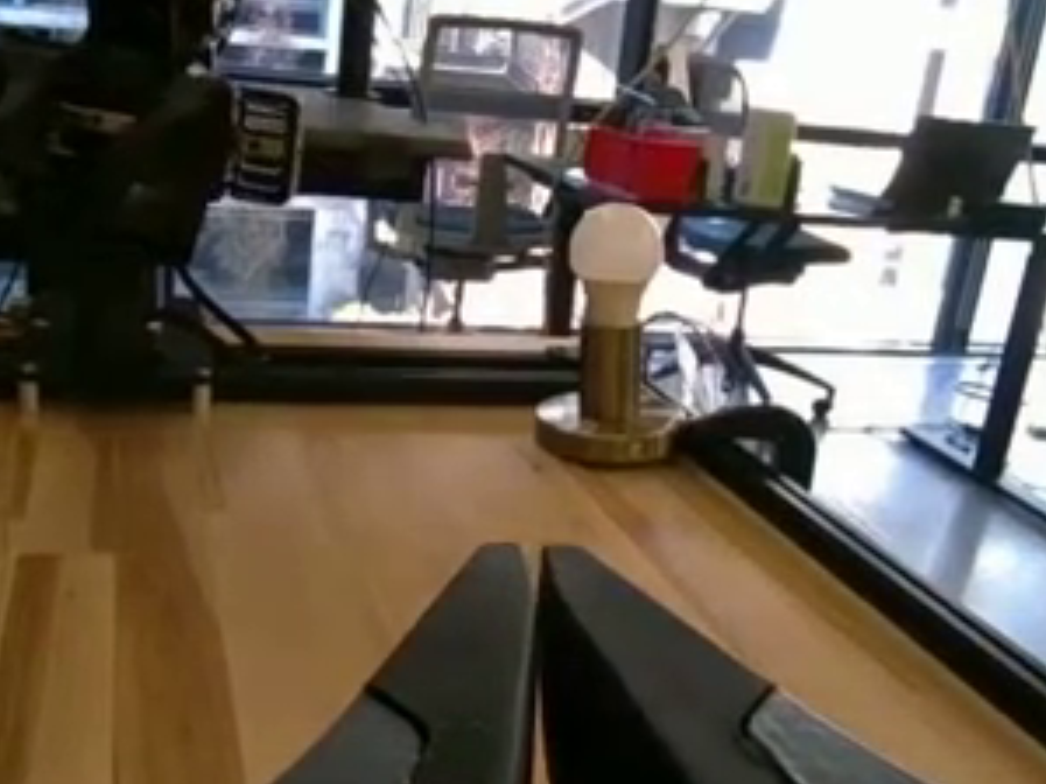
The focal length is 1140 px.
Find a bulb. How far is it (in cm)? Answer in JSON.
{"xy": [613, 239], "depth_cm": 70.9}
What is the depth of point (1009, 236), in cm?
274.7
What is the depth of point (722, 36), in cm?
374.3
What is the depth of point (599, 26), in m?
3.644
